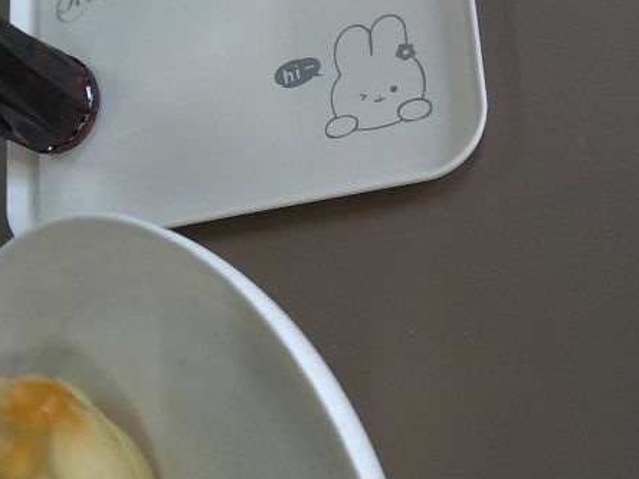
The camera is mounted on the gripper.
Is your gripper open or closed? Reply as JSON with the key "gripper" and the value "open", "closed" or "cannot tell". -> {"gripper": "cannot tell"}
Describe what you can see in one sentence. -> A pale tray with a line-drawn bunny and a dark glossy object at its left sits on a brown surface, next to a pale round dish holding something golden-yellow and browned.
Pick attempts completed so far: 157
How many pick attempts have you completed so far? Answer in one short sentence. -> I have completed 157 pick attempts so far.
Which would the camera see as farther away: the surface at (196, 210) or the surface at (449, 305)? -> The surface at (196, 210).
